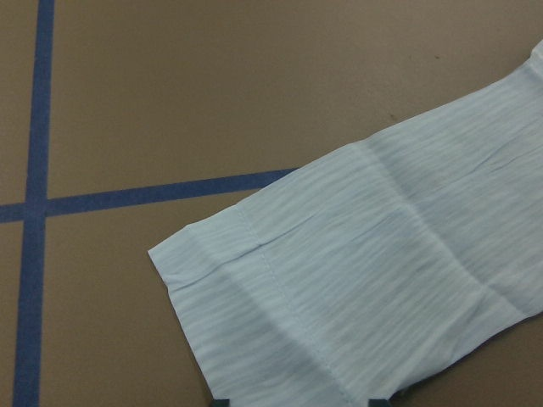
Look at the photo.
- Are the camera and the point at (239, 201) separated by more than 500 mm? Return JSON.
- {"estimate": false}
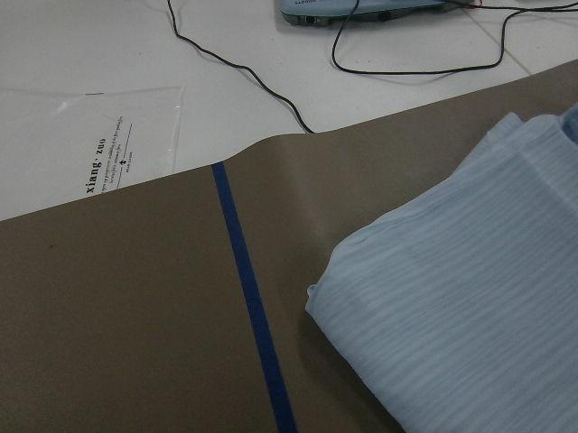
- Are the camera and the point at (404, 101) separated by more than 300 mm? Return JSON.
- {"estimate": true}
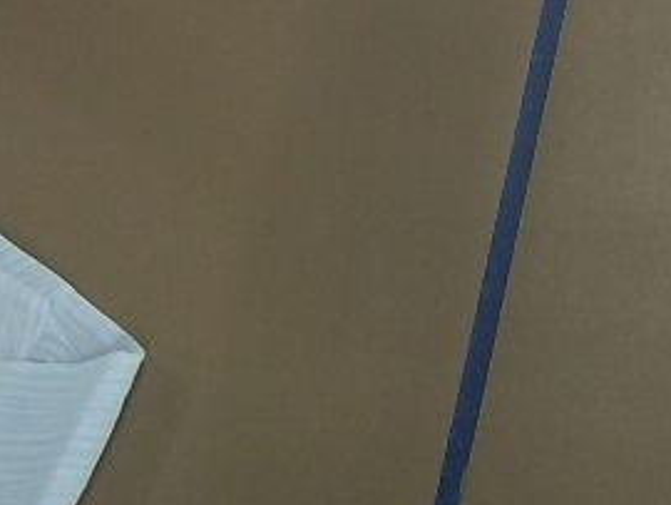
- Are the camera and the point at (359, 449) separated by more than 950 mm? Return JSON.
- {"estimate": false}
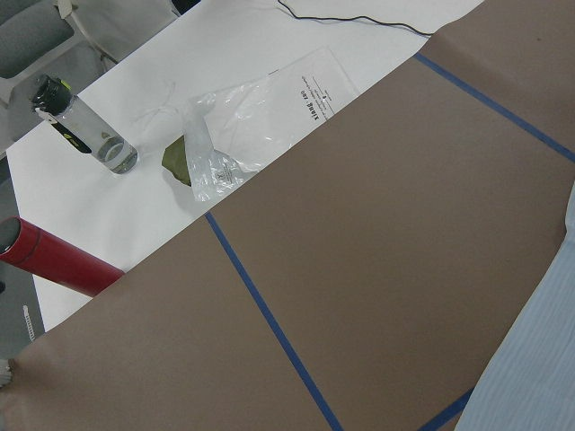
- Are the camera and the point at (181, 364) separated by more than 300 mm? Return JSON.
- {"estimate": true}
